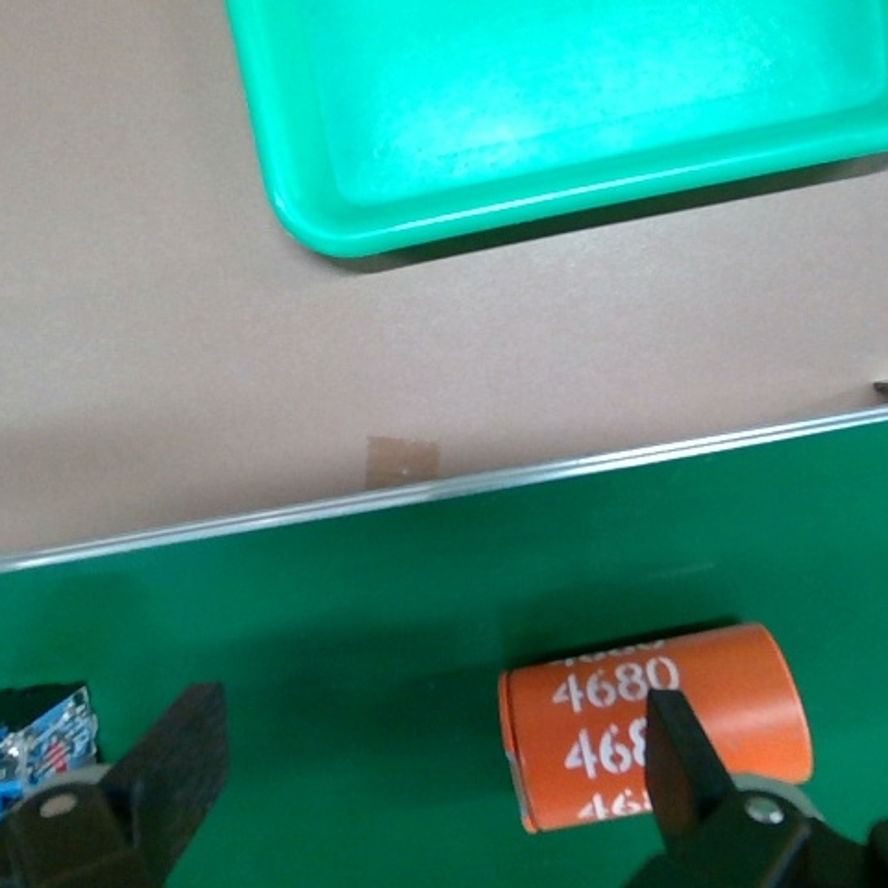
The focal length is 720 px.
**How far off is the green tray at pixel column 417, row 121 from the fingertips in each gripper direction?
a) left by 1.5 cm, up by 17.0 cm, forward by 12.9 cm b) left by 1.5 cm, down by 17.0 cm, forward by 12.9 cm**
a

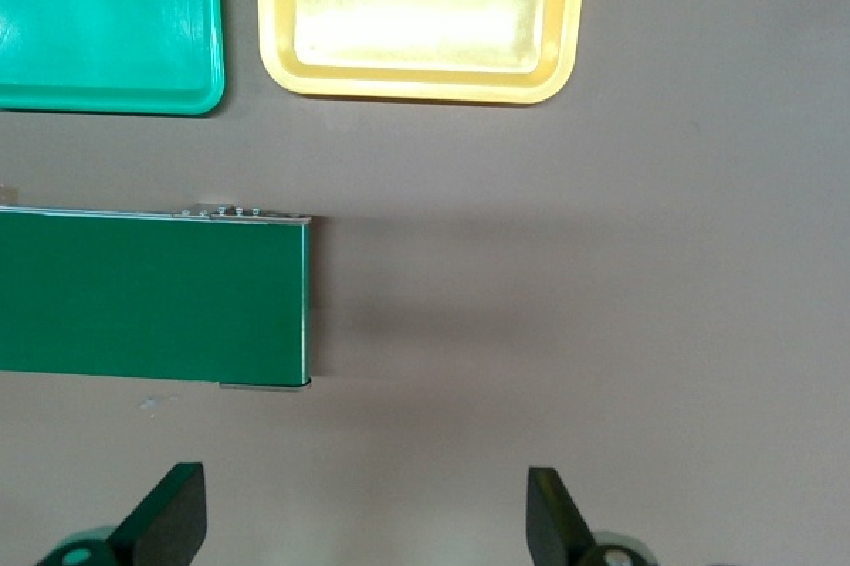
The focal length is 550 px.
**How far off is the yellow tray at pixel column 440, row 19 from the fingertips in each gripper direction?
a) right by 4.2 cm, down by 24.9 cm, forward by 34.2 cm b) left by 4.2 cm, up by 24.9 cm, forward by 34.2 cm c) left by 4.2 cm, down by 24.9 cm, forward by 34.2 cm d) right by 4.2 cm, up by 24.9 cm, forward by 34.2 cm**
d

